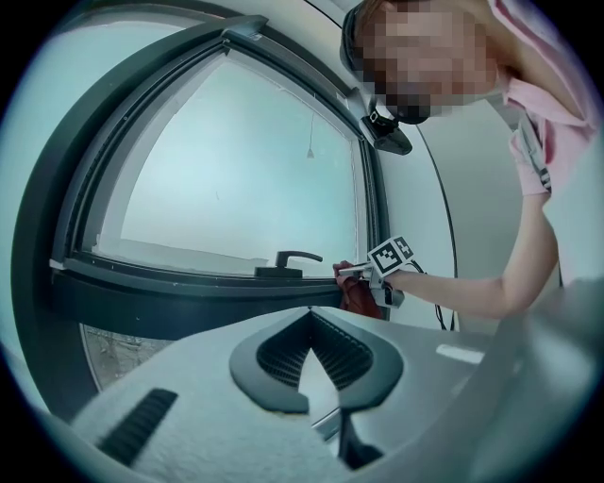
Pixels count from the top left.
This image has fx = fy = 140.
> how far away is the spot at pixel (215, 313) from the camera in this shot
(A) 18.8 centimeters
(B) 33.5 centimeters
(A) 18.8 centimeters
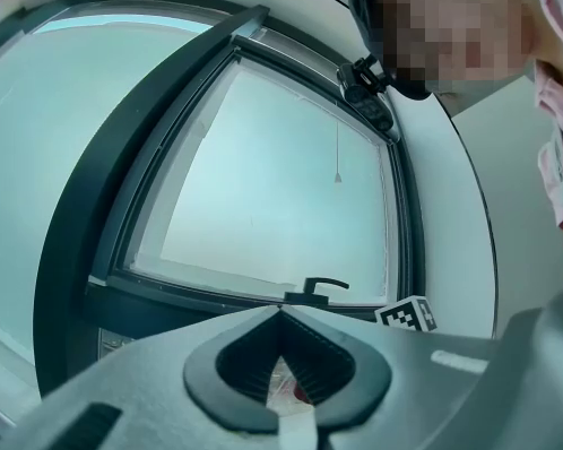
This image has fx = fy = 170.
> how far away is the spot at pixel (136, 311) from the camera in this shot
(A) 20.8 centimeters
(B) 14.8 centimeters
(A) 20.8 centimeters
